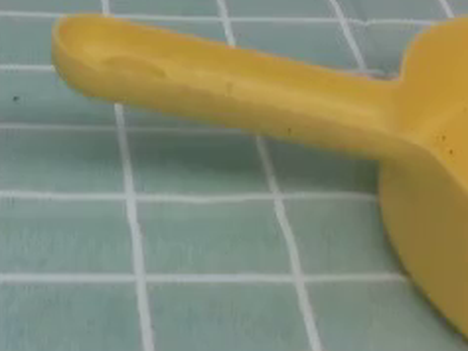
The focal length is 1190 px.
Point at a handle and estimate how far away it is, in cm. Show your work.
Position in the image: (111, 60)
Opposite edges: (55, 45), (393, 125)
Span in the image = √((393 - 55)² + (125 - 45)²) = 347 px
Actual span ≈ 10.3 cm
Distance = focal length × actual span / span in the image = 1190 × 10.3 / 347 = 35.3 cm
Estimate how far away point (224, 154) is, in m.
0.415
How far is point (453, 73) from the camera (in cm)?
42.9
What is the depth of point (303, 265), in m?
0.372
